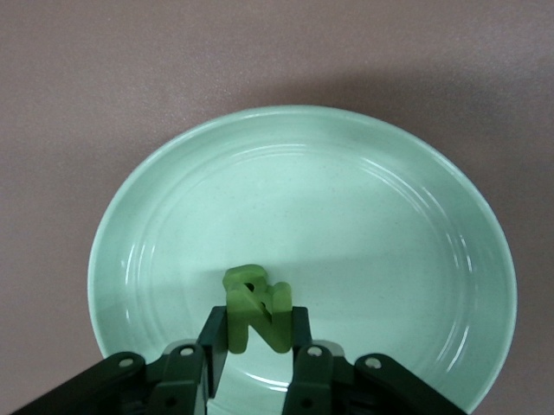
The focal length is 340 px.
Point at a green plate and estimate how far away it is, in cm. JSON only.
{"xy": [383, 239], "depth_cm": 16.6}
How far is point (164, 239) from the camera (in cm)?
17.3
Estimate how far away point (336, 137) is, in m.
0.14
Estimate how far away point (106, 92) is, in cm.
15.9
